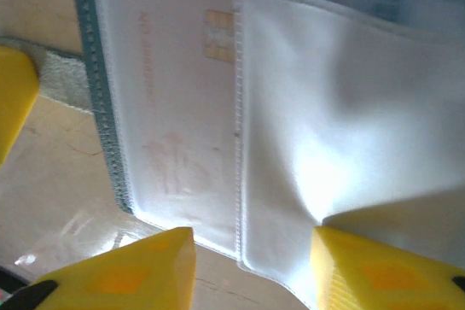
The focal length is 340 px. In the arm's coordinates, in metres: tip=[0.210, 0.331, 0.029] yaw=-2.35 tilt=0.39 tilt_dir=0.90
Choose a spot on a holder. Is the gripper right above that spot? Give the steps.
Holder: pixel (94, 39)
Where the gripper would land: (266, 216)
Error right in the image ≈ -0.055 m
Error up in the image ≈ 0.048 m
Image right, in the arm's axes = (cos(yaw), sin(yaw)) = (cos(-2.35), sin(-2.35)) = (-0.703, -0.711)
Image up, in the arm's axes = (-sin(yaw), cos(yaw)) = (0.711, -0.703)
Move = error right × image right + error up × image up = -0.055 × (-0.703, -0.711) + 0.048 × (0.711, -0.703) = (0.073, 0.005) m
Goal = tip + move = (0.210, 0.331) + (0.073, 0.005) = (0.283, 0.336) m
Length of the move = √(0.073² + 0.005²) = 0.073 m
Lined up (within 0.02 m)? 0.073 ≥ 0.02, so no
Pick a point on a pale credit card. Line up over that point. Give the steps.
Pale credit card: pixel (178, 108)
Where the gripper would land: (266, 216)
Error right in the image ≈ -0.027 m
Error up in the image ≈ 0.031 m
Image right, in the arm's axes = (cos(yaw), sin(yaw)) = (cos(-2.35), sin(-2.35)) = (-0.703, -0.711)
Image up, in the arm's axes = (-sin(yaw), cos(yaw)) = (0.711, -0.703)
Move = error right × image right + error up × image up = -0.027 × (-0.703, -0.711) + 0.031 × (0.711, -0.703) = (0.041, -0.003) m
Goal = tip + move = (0.210, 0.331) + (0.041, -0.003) = (0.251, 0.328) m
Length of the move = √(0.041² + (-0.003)²) = 0.041 m
Lined up before moving (within 0.02 m)? 0.041 ≥ 0.02, so no
